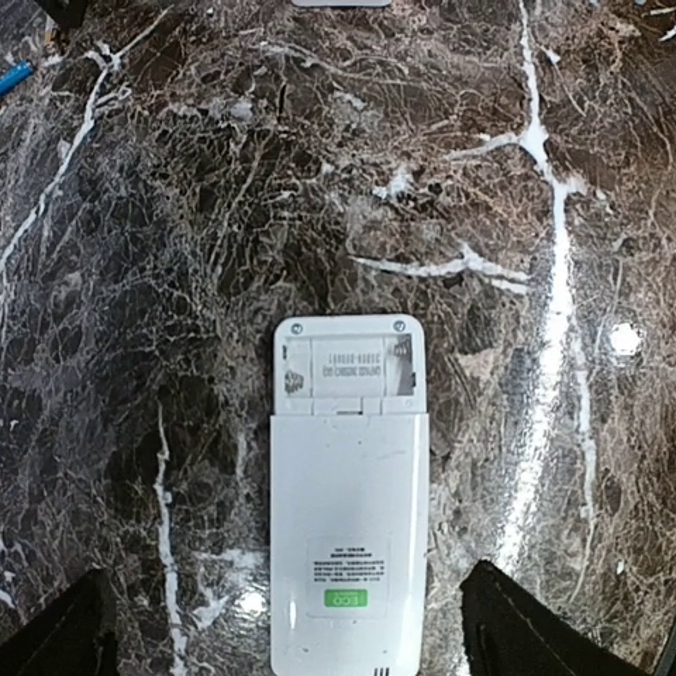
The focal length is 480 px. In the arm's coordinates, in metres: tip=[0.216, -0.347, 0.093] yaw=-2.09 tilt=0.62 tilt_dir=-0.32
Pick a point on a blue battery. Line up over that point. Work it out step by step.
Blue battery: at (4, 85)
Spot straight below the gripper: (316, 533)
Offset right in the image ≈ -0.180 m
Offset up in the image ≈ 0.234 m
Image right, in the arm's axes = (cos(yaw), sin(yaw)) = (cos(-2.09), sin(-2.09)) = (-0.496, -0.868)
Image up, in the arm's axes = (-sin(yaw), cos(yaw)) = (0.868, -0.496)
Move = offset right * image right + offset up * image up = -0.180 * (-0.496, -0.868) + 0.234 * (0.868, -0.496) = (0.292, 0.040) m
New position = tip + move = (0.216, -0.347) + (0.292, 0.040) = (0.508, -0.307) m
Length of the move = sqrt(0.292^2 + 0.040^2) = 0.295 m
Already lined up (within 0.02 m)? 0.295 >= 0.02, so no
